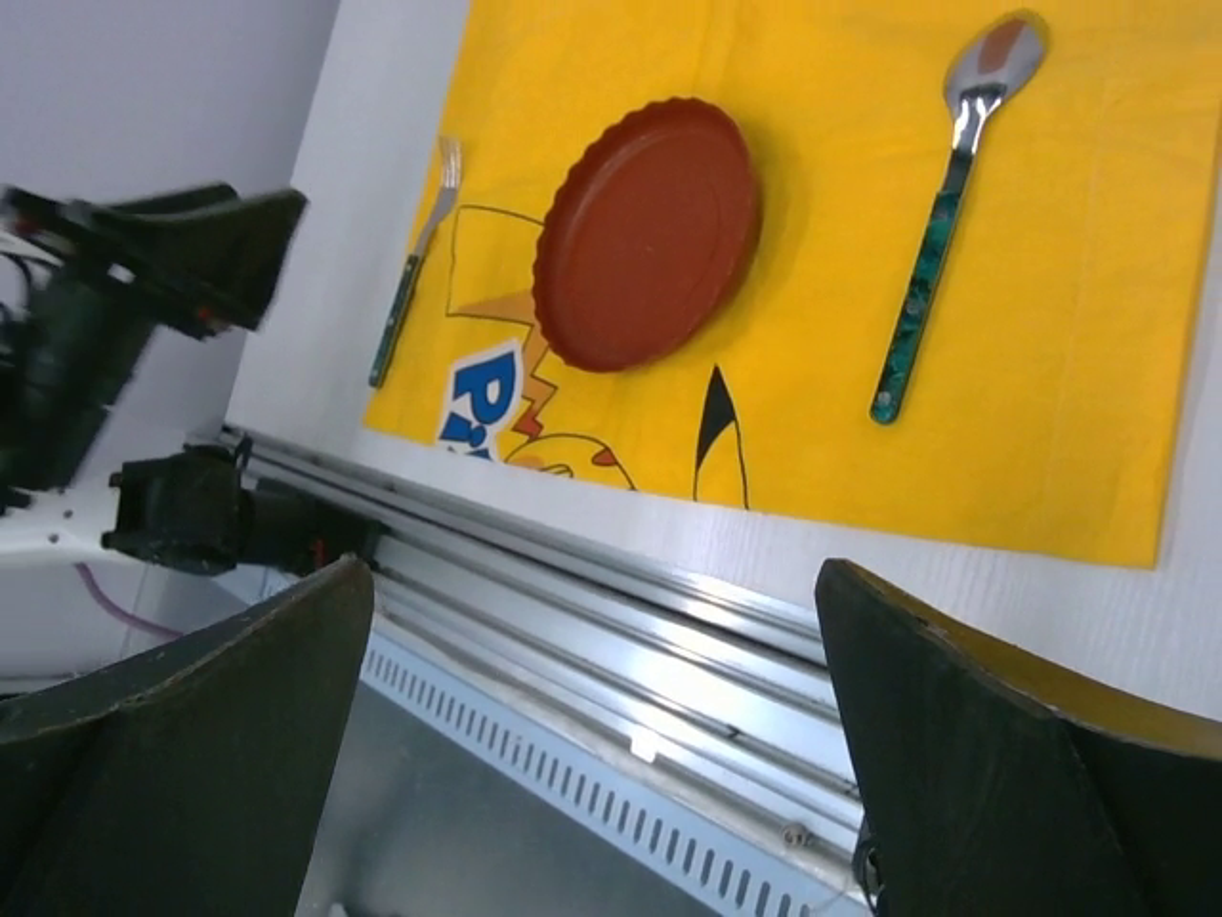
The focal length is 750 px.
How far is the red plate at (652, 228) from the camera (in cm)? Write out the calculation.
True size ≈ 17.0 cm
Edges: (547, 335), (741, 140)
Apparent size = √((741 - 547)² + (335 - 140)²) = 275 px
Distance = focal length · true size / apparent size = 750 · 17.0 / 275 = 46.4 cm
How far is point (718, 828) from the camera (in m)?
0.376
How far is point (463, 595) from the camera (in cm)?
52.6
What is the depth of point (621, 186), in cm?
49.5
